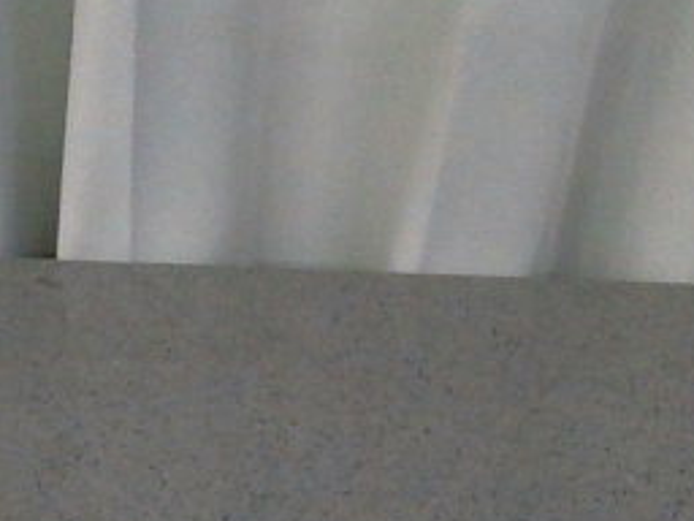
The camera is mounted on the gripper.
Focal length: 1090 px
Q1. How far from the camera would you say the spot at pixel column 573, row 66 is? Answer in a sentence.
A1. That's 60.9 cm.

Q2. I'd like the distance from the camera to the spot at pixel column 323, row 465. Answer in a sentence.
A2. Its depth is about 50.8 cm.

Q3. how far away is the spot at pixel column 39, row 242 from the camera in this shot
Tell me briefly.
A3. Maybe 66.1 cm.

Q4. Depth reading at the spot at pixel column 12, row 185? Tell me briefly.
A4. About 62.7 cm from the camera.

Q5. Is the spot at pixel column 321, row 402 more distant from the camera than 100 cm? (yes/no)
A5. no

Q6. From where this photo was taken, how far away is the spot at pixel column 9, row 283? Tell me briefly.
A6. Close to 62.6 cm.

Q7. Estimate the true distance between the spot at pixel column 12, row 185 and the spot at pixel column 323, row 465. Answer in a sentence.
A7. That's roughly 26.3 cm.

